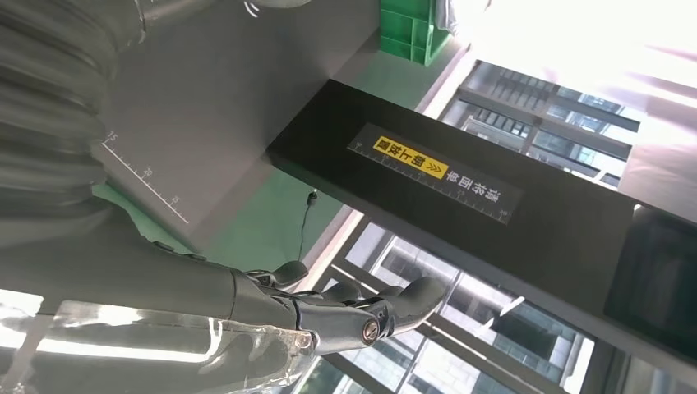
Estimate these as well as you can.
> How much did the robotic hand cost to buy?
The photo can't show what the hand cost, so I can't tell.
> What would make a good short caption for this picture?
Robot hand beside a labelled black column
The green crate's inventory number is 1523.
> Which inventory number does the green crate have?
1523
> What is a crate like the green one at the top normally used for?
It is normally used for storing or carrying things.
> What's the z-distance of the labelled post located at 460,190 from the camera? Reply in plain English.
Around 0.363 metres.
